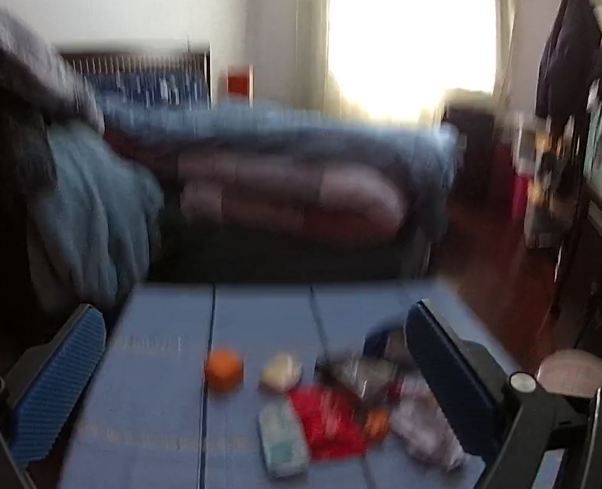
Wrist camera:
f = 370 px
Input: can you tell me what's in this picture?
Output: a blurry view of a bedroom, with gripper fingers over a blue surface holding an orange block, a red packet and other small items, and a bed and a bright window behind.
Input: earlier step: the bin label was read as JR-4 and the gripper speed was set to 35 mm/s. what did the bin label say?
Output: the bin label said JR-4.
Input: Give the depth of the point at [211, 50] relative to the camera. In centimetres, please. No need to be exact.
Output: 294 centimetres
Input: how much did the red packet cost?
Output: can't tell from the photo
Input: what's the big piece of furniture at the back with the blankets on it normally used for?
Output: sleeping or resting
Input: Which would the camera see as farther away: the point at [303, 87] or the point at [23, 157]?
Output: the point at [303, 87]
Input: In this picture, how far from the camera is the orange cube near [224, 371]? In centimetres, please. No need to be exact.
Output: 42 centimetres
